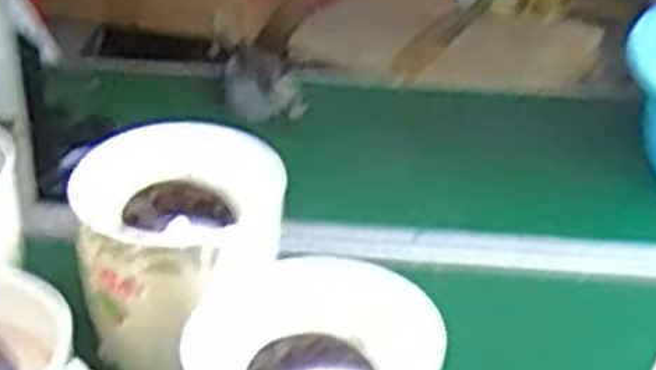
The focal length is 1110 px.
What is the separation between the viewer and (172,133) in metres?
0.737

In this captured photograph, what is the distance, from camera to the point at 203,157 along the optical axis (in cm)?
73.8

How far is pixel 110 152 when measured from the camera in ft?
2.364

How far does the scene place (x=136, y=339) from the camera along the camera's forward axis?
71.3cm

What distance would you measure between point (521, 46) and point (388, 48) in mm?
264

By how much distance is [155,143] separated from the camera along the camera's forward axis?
2.396 feet

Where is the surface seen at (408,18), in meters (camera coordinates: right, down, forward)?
(0.097, -0.202, 1.374)

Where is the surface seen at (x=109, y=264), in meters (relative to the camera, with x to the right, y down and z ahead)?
(-0.137, 0.050, 0.687)

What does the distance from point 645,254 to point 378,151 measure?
11.31 inches

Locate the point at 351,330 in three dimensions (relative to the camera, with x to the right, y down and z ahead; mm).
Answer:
(13, 87, 657)

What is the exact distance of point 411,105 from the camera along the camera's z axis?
1145 millimetres

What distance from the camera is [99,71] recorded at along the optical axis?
3.462 ft

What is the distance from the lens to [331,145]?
3.649 feet

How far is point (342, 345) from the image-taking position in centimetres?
65.6
